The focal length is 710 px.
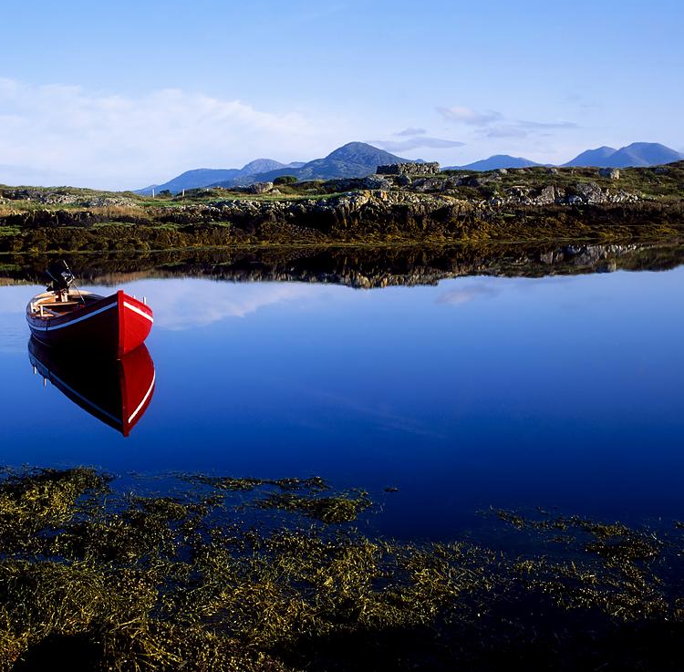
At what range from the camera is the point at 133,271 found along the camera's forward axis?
41.4 metres

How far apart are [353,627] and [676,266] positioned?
126 ft

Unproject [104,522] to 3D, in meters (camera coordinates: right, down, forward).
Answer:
(-3.25, 2.56, 9.67)

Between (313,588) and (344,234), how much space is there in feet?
175

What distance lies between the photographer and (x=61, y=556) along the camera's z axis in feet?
28.6

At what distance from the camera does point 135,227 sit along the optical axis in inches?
2361

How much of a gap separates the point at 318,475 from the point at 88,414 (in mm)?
6424

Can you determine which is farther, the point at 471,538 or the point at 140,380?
the point at 140,380

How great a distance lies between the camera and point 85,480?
11.2m

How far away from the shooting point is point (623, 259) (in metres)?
44.9

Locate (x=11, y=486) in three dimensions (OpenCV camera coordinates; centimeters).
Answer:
(-516, 235, 1096)

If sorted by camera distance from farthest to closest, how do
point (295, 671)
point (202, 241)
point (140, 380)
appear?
point (202, 241) → point (140, 380) → point (295, 671)

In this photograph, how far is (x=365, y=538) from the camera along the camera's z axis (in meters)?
9.13

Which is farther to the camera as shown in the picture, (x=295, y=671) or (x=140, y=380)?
(x=140, y=380)

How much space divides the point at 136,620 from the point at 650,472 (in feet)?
28.1

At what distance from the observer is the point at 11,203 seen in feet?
252

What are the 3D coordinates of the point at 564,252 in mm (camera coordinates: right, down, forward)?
(15347, -5783, 49924)

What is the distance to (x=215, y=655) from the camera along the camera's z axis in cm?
567

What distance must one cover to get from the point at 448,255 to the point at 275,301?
20.4 metres

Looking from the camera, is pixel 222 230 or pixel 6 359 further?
pixel 222 230

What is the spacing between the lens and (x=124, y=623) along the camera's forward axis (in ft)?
18.3

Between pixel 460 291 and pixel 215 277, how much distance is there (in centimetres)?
1353

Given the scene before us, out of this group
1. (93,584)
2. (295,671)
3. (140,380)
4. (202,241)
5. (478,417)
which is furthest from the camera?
(202,241)
